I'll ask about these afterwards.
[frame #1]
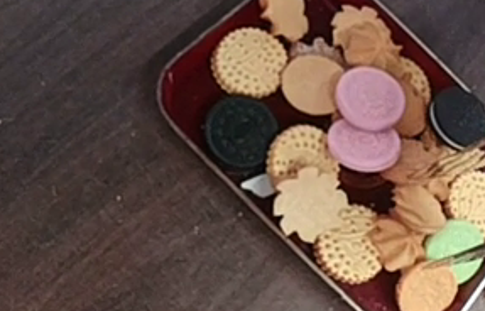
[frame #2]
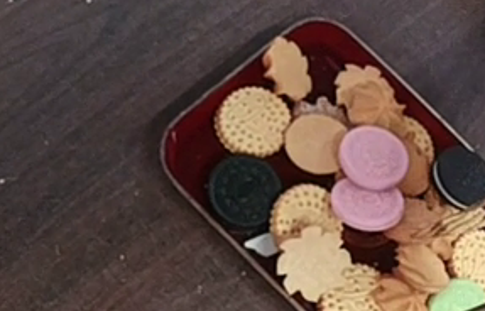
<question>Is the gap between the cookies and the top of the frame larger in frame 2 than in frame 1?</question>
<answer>yes</answer>
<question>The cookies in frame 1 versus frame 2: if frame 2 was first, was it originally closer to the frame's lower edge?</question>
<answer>yes</answer>
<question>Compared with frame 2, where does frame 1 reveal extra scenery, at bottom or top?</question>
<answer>bottom</answer>
